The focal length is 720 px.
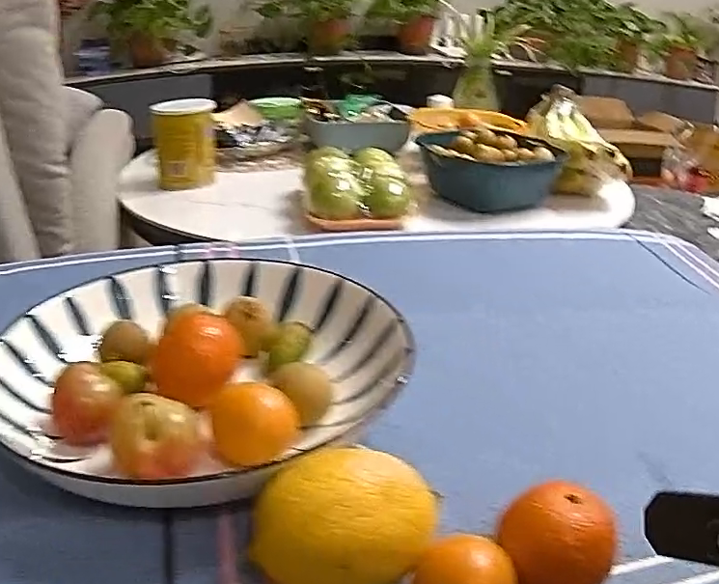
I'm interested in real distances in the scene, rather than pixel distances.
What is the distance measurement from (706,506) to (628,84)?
9.385 feet

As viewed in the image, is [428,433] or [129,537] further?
[428,433]

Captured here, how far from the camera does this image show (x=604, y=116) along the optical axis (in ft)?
8.401

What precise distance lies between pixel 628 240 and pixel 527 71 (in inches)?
89.96

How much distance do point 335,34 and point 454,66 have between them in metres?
0.441

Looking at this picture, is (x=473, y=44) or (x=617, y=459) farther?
(x=473, y=44)

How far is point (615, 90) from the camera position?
2.702 meters

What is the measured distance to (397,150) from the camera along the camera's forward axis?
3.721ft

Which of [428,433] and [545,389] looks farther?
[545,389]

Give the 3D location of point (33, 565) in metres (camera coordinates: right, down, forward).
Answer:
(-0.115, 0.090, 0.220)

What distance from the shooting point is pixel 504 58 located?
8.713 feet

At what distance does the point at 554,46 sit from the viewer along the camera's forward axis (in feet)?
8.698

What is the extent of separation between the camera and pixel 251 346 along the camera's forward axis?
0.330m

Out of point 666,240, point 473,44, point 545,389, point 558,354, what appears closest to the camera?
point 545,389

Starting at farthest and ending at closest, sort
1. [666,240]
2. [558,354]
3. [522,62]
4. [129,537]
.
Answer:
[522,62]
[666,240]
[558,354]
[129,537]

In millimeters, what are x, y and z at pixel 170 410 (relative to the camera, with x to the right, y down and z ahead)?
(-68, 41, 250)

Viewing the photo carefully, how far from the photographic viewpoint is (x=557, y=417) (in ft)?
1.025

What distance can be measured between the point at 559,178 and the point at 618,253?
0.514 m

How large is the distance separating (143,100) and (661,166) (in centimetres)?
189.5

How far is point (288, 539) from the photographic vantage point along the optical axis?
0.199 m

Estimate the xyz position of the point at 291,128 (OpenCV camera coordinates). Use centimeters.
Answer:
(-11.4, -28.2, 121.7)

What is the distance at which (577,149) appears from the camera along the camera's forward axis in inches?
37.06

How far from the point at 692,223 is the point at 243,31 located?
1838mm
